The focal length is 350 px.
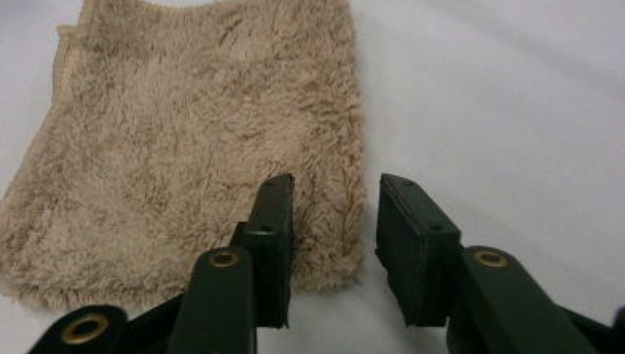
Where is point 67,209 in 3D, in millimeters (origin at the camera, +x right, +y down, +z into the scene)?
(-87, 12, 120)

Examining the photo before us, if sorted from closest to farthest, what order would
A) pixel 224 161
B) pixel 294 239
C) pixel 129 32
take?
pixel 294 239 → pixel 224 161 → pixel 129 32

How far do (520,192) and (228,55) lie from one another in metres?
0.13

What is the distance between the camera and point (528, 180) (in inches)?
4.73

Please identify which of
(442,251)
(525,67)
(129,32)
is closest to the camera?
(442,251)

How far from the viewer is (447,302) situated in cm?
7.2

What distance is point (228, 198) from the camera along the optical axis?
0.11 m

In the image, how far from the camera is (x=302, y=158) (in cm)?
11.1

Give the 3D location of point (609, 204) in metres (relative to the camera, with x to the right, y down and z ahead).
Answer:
(0.096, 0.009, 0.113)

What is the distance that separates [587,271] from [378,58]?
109 mm

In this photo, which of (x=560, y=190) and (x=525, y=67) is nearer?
(x=560, y=190)

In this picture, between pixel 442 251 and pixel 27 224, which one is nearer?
pixel 442 251

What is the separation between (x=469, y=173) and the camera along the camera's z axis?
0.12m

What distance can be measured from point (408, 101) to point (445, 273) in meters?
0.09

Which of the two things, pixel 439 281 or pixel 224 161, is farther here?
pixel 224 161

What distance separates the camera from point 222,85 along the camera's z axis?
144 mm

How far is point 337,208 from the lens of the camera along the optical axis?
9.7cm

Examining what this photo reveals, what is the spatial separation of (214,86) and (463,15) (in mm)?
117

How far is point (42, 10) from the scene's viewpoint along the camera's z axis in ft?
0.68

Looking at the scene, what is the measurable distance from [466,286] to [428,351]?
4.9 cm

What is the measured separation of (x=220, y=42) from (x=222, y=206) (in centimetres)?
8.8

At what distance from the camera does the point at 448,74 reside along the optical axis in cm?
14.5

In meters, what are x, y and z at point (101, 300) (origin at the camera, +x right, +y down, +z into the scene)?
(-0.061, 0.035, 0.097)
